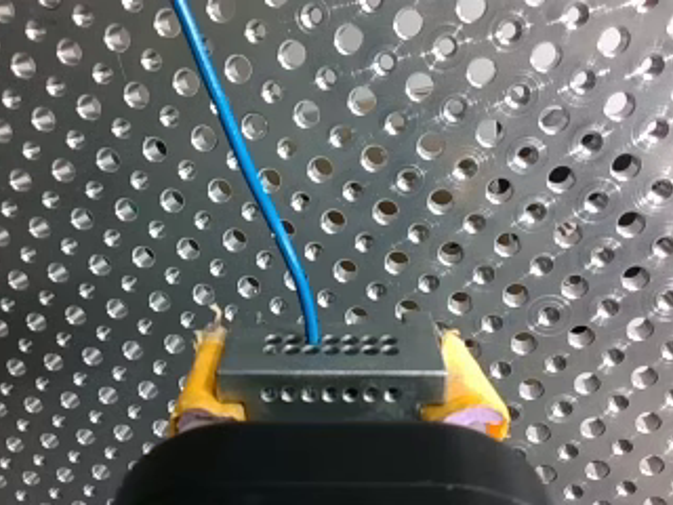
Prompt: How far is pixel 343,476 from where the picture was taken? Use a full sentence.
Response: The range from the camera to pixel 343,476 is 0.075 m.

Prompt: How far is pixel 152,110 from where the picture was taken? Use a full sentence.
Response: The range from the camera to pixel 152,110 is 0.232 m.

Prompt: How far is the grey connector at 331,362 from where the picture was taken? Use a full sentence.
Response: The range from the camera to the grey connector at 331,362 is 0.112 m.

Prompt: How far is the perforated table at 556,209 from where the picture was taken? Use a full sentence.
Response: The range from the camera to the perforated table at 556,209 is 0.221 m.

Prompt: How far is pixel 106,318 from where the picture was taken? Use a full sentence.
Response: The range from the camera to pixel 106,318 is 0.267 m.

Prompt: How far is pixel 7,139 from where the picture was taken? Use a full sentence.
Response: The range from the camera to pixel 7,139 is 0.247 m.

